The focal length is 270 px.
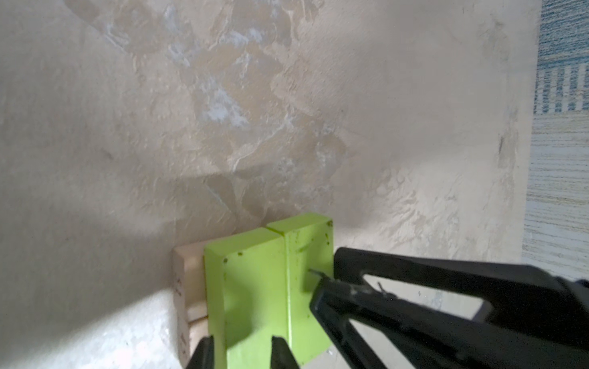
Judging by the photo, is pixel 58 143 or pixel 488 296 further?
pixel 488 296

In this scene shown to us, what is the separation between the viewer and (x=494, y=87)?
357mm

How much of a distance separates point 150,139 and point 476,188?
0.360 m

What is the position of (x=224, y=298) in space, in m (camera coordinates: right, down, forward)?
(-0.026, 0.038, 0.096)

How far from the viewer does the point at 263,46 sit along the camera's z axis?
0.426 ft

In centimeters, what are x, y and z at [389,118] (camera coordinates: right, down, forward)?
(6.7, -4.6, 21.3)

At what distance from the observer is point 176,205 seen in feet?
0.354

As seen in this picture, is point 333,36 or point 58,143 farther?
point 333,36

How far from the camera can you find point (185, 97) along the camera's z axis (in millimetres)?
106

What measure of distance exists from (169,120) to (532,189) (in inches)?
24.75

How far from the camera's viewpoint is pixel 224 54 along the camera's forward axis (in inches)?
4.57

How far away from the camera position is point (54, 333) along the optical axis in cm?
8.2

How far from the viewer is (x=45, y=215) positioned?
7.7cm

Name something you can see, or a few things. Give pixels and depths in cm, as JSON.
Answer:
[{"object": "lime-green blocks", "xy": [249, 295], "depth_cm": 10.3}]

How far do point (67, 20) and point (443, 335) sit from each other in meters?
0.152

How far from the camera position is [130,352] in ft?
0.331

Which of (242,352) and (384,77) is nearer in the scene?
(242,352)

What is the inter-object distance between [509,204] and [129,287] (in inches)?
19.68
